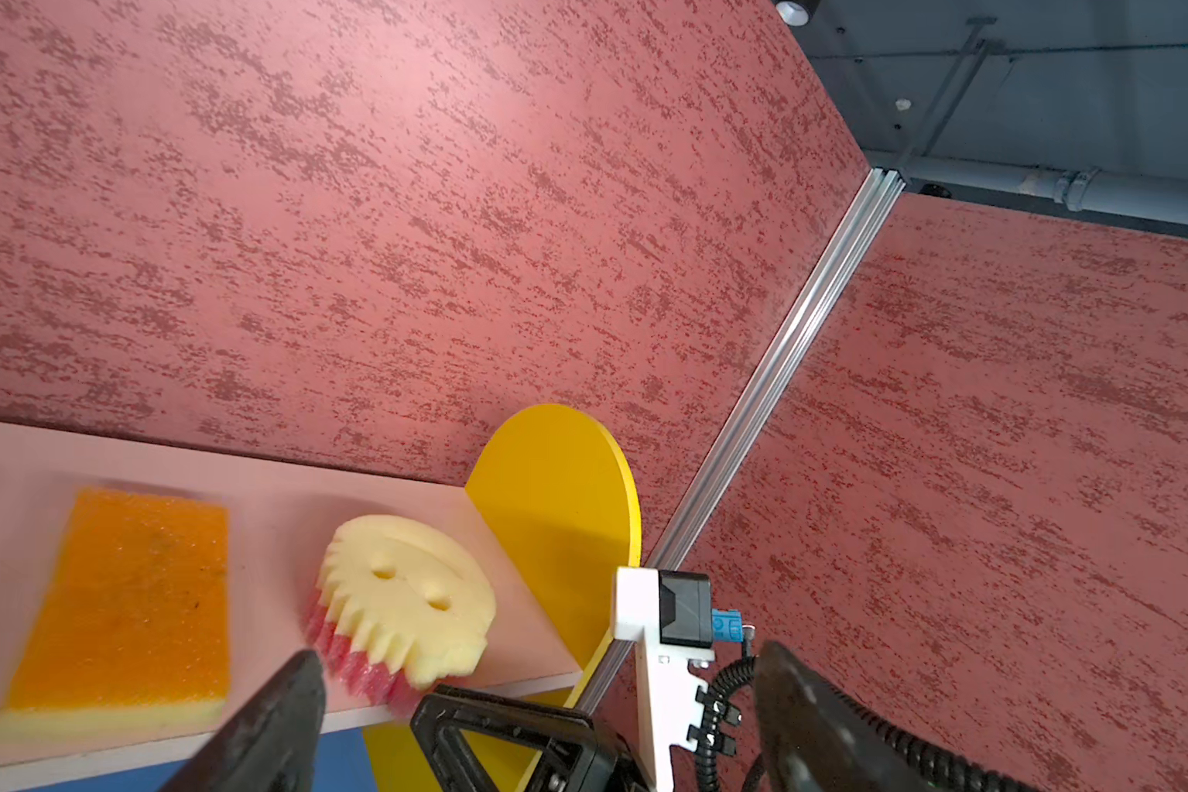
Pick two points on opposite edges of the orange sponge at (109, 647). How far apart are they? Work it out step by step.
Actual size ≈ 11.4 cm
Opposite edges: (108, 738), (111, 488)
Size in pixels = √((111 - 108)² + (738 - 488)²) = 250 px
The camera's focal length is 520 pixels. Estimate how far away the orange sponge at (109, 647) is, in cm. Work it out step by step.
Depth = focal length × actual size / size in pixels = 520 × 11.4 / 250 = 23.7 cm
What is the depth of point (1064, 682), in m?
0.482
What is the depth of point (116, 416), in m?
0.377
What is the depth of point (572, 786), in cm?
21.1
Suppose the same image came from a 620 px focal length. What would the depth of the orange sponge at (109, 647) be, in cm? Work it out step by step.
Depth = focal length × actual size / size in pixels = 620 × 11.4 / 250 = 28.3 cm
